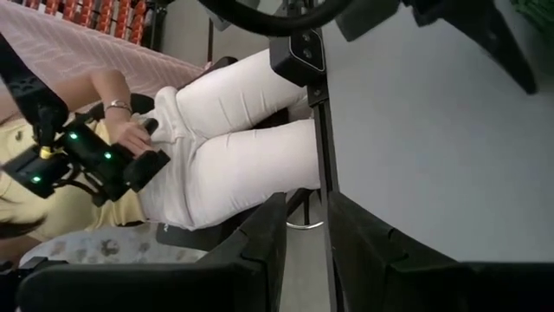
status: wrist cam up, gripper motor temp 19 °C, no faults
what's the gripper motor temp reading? The gripper motor temp is 19 °C.
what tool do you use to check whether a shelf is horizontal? A spirit level
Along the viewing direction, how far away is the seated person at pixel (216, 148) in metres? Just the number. 0.646
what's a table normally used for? It gives you a flat surface to work at or put things on.
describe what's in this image A sideways view shows someone in white pants and a yellow top seated at a pale table, with a black device with green lights near their hand and dark equipment around the frame edges.
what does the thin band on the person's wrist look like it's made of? Shiny metal
